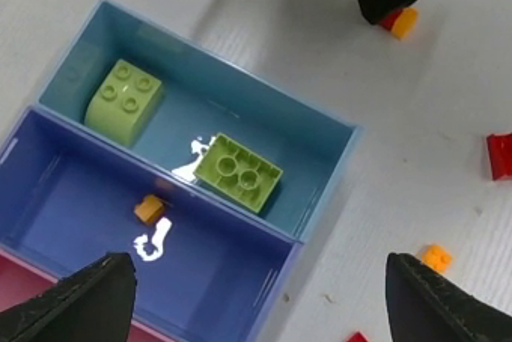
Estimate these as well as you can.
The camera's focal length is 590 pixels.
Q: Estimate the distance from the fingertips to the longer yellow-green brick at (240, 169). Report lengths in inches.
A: 9.1 in
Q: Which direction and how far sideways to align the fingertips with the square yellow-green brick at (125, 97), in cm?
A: 9.0 cm to the left
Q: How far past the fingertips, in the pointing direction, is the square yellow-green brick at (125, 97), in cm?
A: 20.5 cm
